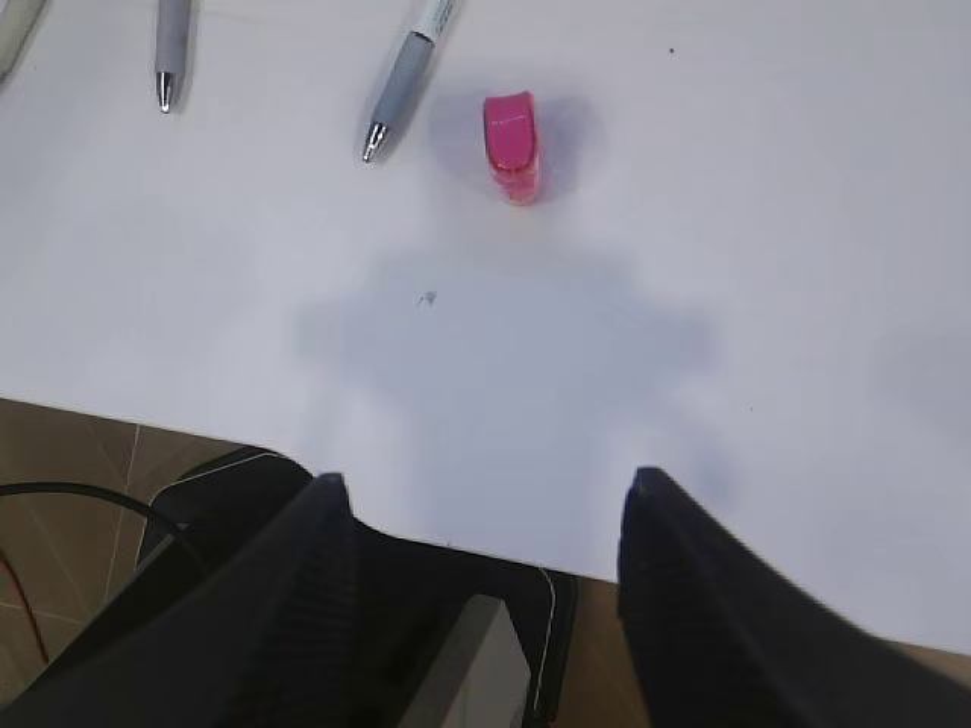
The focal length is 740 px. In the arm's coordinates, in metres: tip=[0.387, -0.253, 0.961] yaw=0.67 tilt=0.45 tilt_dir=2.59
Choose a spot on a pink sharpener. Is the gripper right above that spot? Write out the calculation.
Pink sharpener: pixel (507, 114)
Spot straight below the gripper: (543, 395)
Offset right in the picture ≈ -0.012 m
Offset up in the picture ≈ 0.106 m
Picture right, in the arm's axes = (cos(yaw), sin(yaw)) = (cos(0.67), sin(0.67)) = (0.784, 0.621)
Picture up, in the arm's axes = (-sin(yaw), cos(yaw)) = (-0.621, 0.784)
Move = offset right × picture right + offset up × picture up = -0.012 × (0.784, 0.621) + 0.106 × (-0.621, 0.784) = (-0.075, 0.076) m
Target = tip + move = (0.387, -0.253) + (-0.075, 0.076) = (0.312, -0.177) m
Distance to move = √((-0.075)² + 0.076²) = 0.107 m
Lined up (within 0.02 m)? 0.107 ≥ 0.02, so no
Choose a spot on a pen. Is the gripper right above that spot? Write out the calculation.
Pen: pixel (413, 59)
Spot straight below the gripper: (543, 395)
Offset right in the picture ≈ -0.053 m
Offset up in the picture ≈ 0.136 m
Picture right, in the arm's axes = (cos(yaw), sin(yaw)) = (cos(0.67), sin(0.67)) = (0.784, 0.621)
Picture up, in the arm's axes = (-sin(yaw), cos(yaw)) = (-0.621, 0.784)
Move = offset right × picture right + offset up × picture up = -0.053 × (0.784, 0.621) + 0.136 × (-0.621, 0.784) = (-0.126, 0.074) m
Target = tip + move = (0.387, -0.253) + (-0.126, 0.074) = (0.261, -0.179) m
Distance to move = √((-0.126)² + 0.074²) = 0.146 m
Lined up (within 0.02 m)? 0.146 ≥ 0.02, so no
